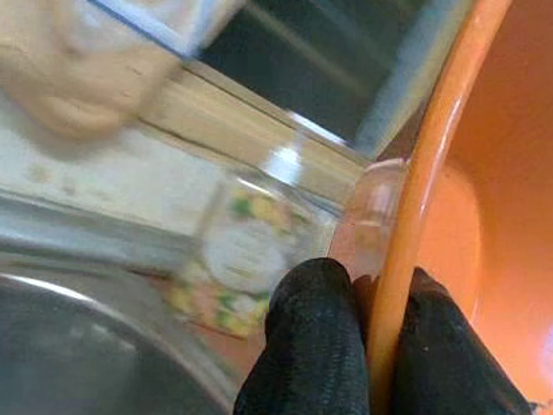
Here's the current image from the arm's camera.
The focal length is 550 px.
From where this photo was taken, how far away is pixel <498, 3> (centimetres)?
7.0 centimetres
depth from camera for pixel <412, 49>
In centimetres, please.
75.8 centimetres
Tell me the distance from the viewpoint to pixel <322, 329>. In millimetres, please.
66 millimetres
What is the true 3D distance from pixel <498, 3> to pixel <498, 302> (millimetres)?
150 millimetres
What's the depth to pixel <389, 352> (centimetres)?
6.9 centimetres
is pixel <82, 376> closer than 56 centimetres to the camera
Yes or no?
yes
